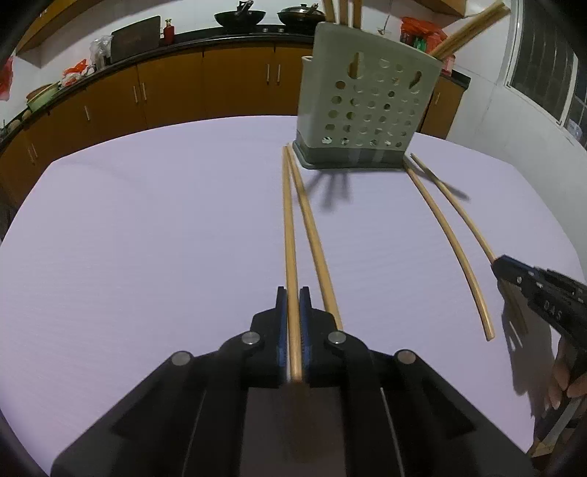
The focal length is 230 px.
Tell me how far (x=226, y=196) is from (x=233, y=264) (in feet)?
0.225

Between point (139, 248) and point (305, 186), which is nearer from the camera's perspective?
point (139, 248)

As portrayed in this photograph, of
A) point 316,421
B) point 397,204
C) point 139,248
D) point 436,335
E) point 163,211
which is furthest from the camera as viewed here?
point 397,204

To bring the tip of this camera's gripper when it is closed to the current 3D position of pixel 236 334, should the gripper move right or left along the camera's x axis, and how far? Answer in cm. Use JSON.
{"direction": "left", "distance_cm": 3.1}

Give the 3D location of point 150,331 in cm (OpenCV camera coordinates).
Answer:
(-8.6, 5.5, 10.7)

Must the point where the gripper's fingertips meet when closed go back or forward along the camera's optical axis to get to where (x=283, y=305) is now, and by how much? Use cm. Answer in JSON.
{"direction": "back", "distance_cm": 2.6}

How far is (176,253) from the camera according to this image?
0.143m

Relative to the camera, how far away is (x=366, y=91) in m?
0.159

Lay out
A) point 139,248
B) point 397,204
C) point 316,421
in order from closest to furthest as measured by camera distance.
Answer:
point 316,421 < point 139,248 < point 397,204

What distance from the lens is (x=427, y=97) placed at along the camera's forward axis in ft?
0.554

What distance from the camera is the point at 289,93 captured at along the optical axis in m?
1.101

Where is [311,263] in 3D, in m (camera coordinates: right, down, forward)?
(0.012, 0.016, 0.149)

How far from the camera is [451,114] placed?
132.7cm

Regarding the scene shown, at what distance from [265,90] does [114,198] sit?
119.3 cm

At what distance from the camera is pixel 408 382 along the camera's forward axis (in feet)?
0.175

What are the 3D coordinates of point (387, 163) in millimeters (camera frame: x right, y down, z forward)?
(110, -90, 237)

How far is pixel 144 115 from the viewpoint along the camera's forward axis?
0.947 metres

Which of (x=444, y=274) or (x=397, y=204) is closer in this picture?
(x=444, y=274)

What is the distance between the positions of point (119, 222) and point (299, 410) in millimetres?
197

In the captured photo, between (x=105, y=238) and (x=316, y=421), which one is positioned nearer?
(x=316, y=421)

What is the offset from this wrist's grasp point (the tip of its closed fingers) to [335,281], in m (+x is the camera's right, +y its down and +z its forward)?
(0.027, -0.008, 0.012)

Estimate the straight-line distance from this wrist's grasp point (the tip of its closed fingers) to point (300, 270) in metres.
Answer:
0.021

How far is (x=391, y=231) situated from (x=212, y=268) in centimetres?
14.1

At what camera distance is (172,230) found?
0.155 meters

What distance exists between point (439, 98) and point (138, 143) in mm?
1917

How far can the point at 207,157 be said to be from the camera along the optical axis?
21.8 cm

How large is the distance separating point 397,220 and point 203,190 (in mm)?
174
